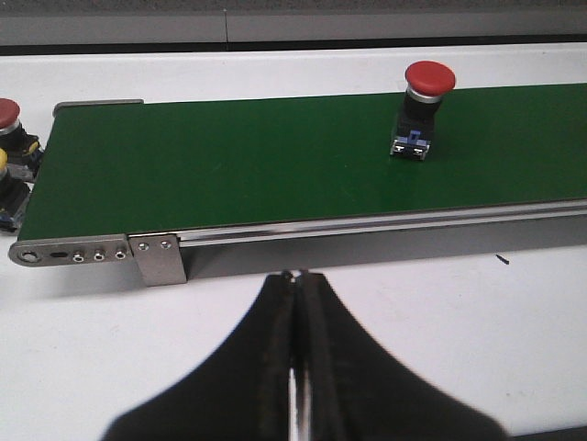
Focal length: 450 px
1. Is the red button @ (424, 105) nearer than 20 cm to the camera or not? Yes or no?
no
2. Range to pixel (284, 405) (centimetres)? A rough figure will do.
I'd say 8 cm.
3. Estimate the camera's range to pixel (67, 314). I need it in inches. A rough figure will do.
Its depth is about 14 in.
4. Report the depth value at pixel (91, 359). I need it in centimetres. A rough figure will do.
That's 34 cm.
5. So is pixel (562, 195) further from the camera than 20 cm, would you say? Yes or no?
yes
